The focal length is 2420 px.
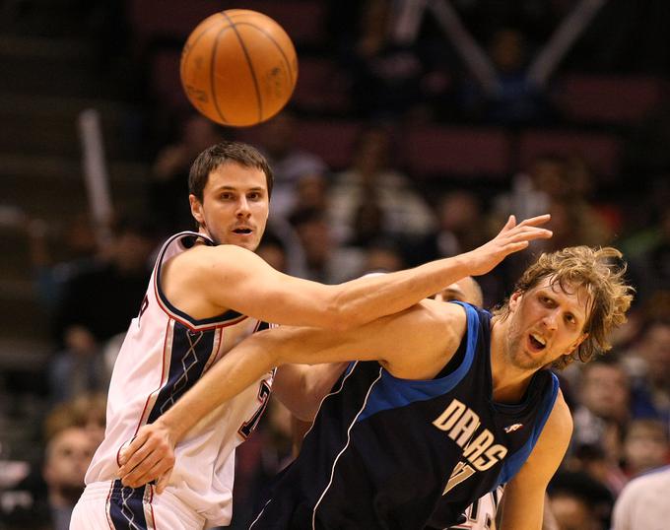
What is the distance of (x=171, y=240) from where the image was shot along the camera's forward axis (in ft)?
28.4

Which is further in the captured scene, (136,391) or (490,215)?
(490,215)

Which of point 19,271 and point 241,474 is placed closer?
point 241,474

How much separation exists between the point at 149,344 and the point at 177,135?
506 inches

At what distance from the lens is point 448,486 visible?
8.87 m

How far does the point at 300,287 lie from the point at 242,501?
6894 millimetres

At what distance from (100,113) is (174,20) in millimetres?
1188

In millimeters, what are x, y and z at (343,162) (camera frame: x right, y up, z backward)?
(78, 959, -22500)

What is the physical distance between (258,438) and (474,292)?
5.61 meters

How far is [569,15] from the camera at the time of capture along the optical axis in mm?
25687

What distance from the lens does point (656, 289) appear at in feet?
63.9

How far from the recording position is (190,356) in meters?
8.41

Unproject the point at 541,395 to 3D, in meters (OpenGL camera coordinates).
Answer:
(0.77, -0.49, -9.04)

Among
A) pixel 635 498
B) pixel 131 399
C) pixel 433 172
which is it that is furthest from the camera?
pixel 433 172

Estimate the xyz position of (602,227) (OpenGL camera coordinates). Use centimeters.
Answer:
(216, 31, -1952)

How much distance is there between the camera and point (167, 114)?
21906 millimetres

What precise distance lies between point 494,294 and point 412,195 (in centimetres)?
365

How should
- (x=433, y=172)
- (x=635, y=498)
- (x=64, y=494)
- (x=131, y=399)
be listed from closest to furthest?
1. (x=131, y=399)
2. (x=635, y=498)
3. (x=64, y=494)
4. (x=433, y=172)

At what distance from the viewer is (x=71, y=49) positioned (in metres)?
25.4

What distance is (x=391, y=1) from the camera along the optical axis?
24187mm

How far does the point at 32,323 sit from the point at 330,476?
12296 millimetres

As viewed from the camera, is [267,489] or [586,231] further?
[586,231]

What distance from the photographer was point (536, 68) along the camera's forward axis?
24.5 meters
